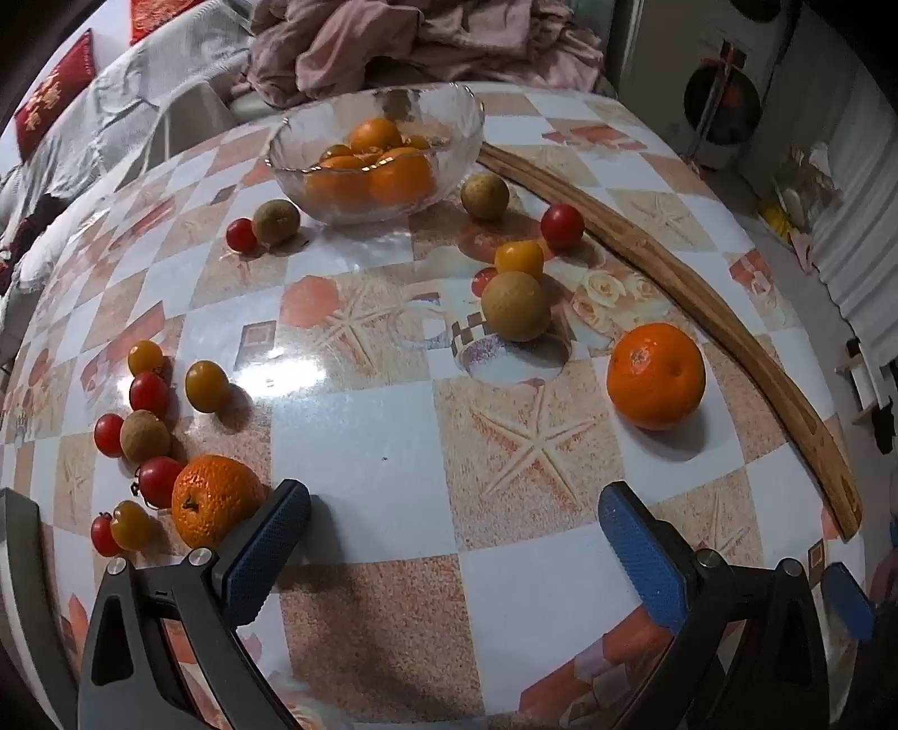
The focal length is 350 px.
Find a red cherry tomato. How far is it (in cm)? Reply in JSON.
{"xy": [562, 226], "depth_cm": 14.6}
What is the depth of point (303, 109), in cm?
15.5
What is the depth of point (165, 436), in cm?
10.9
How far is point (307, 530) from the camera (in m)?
0.10
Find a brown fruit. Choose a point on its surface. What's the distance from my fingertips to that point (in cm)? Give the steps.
Where the fingertips would meet: pixel (451, 473), depth ~ 13.1 cm
Brown fruit: pixel (516, 305), depth ~ 12.0 cm
Ahead = object depth - fingertip depth = 12.0 - 13.1 = -1.1 cm
Right of the fingertips ~ 2.3 cm
Down from the fingertips ~ -6.3 cm
Straight-line distance = sqrt(ahead**2 + right**2 + down**2) = sqrt((-1.1)**2 + 2.3**2 + (-6.3)**2) = 6.8 cm
